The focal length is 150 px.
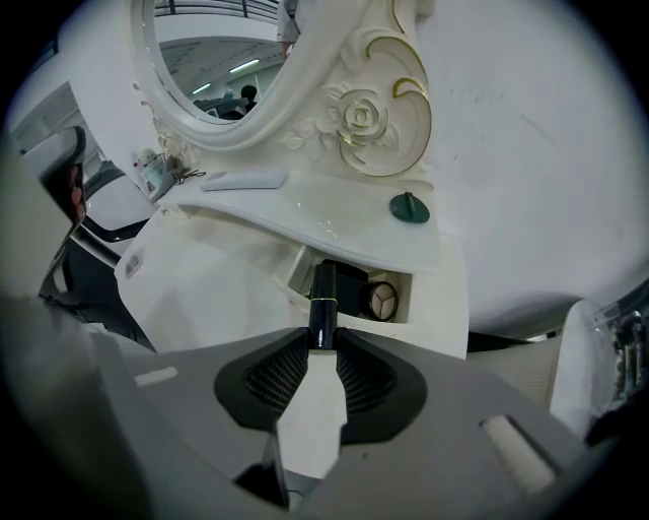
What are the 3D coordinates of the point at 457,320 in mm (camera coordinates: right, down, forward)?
(214, 103, 188)

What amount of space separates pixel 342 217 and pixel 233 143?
250mm

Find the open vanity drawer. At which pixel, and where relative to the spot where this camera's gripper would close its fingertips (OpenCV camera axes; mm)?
(295, 273), offset (-26, -31, 74)

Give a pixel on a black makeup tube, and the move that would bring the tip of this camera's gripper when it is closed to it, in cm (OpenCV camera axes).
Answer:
(322, 308), offset (0.7, -1.3, 0.8)

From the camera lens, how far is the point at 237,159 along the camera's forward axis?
25.9cm

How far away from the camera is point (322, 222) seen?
186 millimetres

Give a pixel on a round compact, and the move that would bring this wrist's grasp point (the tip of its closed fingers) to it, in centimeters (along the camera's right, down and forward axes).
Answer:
(382, 300), offset (8.1, 0.3, 7.5)

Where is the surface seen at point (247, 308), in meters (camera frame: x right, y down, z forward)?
(-0.120, 0.084, 0.224)

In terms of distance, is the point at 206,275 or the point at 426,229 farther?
the point at 206,275

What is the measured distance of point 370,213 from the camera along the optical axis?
0.620ft

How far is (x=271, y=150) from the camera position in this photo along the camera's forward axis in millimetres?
228

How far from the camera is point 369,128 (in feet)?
0.468

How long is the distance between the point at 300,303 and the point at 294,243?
0.140m

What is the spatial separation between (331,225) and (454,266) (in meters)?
0.251

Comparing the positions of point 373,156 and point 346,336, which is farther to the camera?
point 373,156

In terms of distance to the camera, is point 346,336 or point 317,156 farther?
point 317,156

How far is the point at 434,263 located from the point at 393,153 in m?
0.146

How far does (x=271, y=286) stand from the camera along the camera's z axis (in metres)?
0.242

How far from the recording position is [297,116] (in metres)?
0.169

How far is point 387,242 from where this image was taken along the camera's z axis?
0.165m
